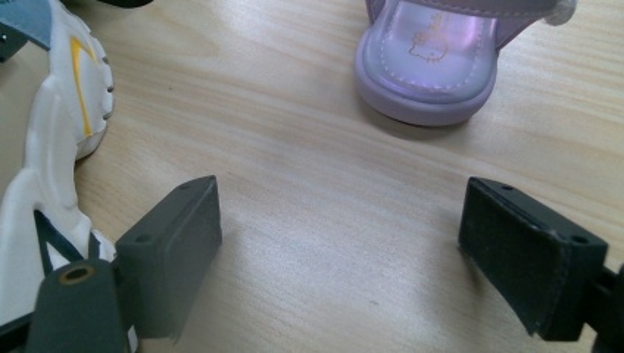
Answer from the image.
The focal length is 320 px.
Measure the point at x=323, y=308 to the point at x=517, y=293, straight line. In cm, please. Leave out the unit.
5.1
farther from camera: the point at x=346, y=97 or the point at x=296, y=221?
point at x=346, y=97
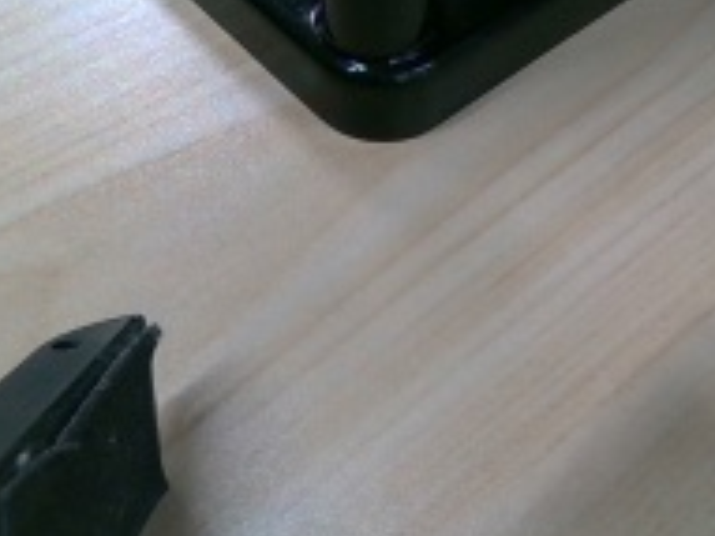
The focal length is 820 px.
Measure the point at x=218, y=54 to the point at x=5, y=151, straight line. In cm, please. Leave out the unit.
3.8
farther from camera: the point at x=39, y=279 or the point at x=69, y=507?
point at x=39, y=279
